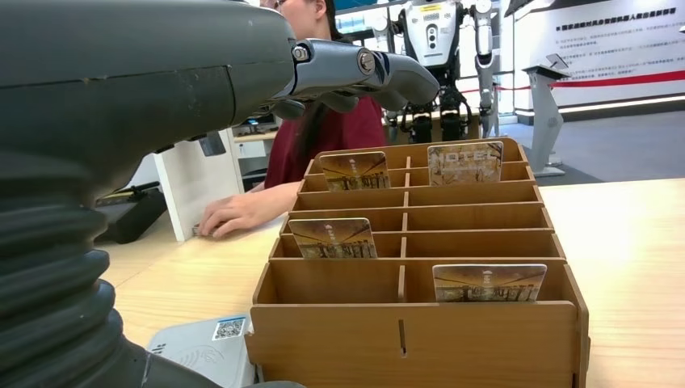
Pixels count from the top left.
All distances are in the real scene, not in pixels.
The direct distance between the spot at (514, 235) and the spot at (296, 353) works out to 162 millimetres.
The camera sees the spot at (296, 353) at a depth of 223 millimetres.
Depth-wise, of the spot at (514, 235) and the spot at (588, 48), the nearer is the spot at (514, 235).
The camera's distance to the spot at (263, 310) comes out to 219 millimetres.
